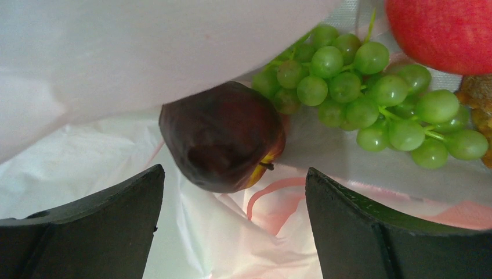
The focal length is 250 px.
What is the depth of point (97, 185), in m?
0.29
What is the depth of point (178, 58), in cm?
22.9
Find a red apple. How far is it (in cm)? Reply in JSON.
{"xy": [443, 29], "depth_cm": 11.3}
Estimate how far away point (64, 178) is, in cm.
30.0
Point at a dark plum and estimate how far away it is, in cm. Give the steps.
Pixel: (217, 136)
Opposite edges: (173, 158), (281, 119)
Size in the image = √((281 - 173)² + (158 - 119)²) = 115 px
Actual size ≈ 7.3 cm
Distance = focal length · actual size / size in the image = 250 · 7.3 / 115 = 15.9 cm
